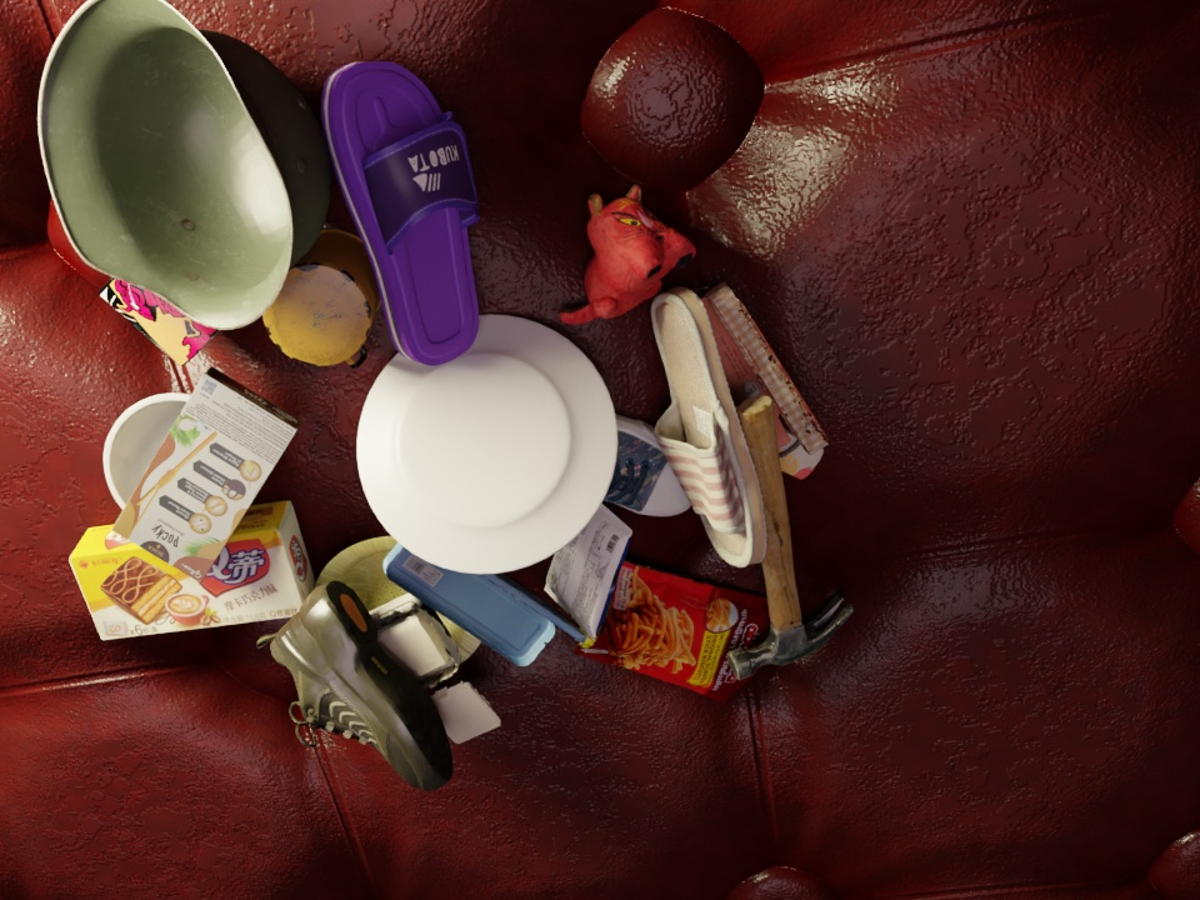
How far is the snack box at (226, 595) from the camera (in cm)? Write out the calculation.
Edges: (79, 588), (308, 557)
Actual span across the view ≈ 24.2 cm
Span in pixels = √((308 - 79)² + (588 - 557)²) = 231 px
Focal length ≈ 1150 px
Depth = focal length · actual span / span in pixels = 1150 · 24.2 / 231 = 120.5 cm
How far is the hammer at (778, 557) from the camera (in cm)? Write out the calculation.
Edges: (762, 394), (751, 676)
Actual span across the view ≈ 27.2 cm
Span in pixels = √((762 - 751)² + (676 - 394)²) = 282 px
Depth = focal length · actual span / span in pixels = 1150 · 27.2 / 282 = 110.9 cm
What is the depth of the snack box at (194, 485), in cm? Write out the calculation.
Edges: (256, 394), (155, 556)
Actual span across the view ≈ 18.4 cm
Span in pixels = √((256 - 155)² + (556 - 394)²) = 191 px
Depth = focal length · actual span / span in pixels = 1150 · 18.4 / 191 = 110.8 cm
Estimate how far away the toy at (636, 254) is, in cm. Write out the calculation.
Edges: (632, 187), (632, 309)
Actual span across the view ≈ 10.9 cm
Span in pixels = 309 - 187 = 122 px
Depth = focal length · actual span / span in pixels = 1150 · 10.9 / 122 = 102.7 cm
